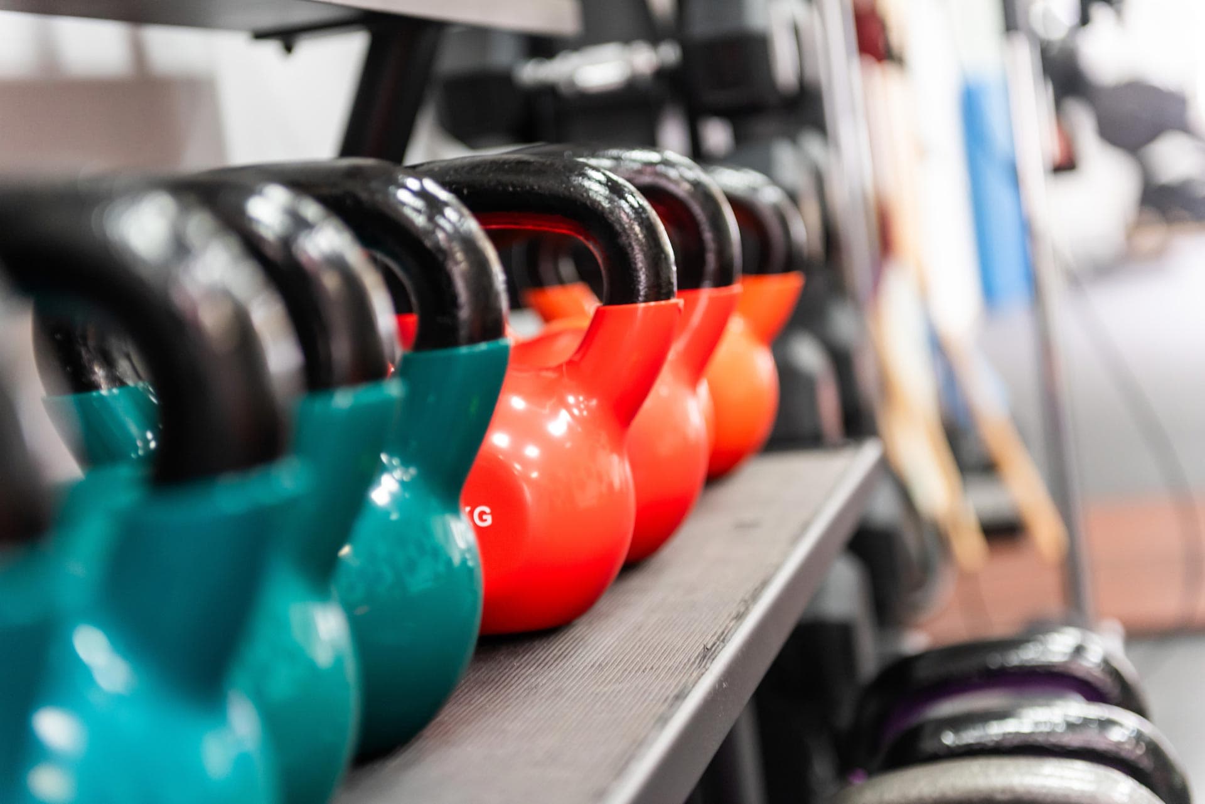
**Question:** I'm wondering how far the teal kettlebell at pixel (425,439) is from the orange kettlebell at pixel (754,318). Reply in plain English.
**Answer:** Roughly 24.7 in.

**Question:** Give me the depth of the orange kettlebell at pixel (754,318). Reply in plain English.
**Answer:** Around 59.3 in.

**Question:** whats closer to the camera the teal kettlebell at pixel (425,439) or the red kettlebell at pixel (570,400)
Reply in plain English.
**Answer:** Pretty sure it's the teal kettlebell.

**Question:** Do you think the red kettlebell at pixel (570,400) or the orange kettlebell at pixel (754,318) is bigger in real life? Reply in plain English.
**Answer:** That's the red kettlebell.

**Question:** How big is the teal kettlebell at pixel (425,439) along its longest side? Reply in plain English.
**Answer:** Around 10.0 in, longest side.

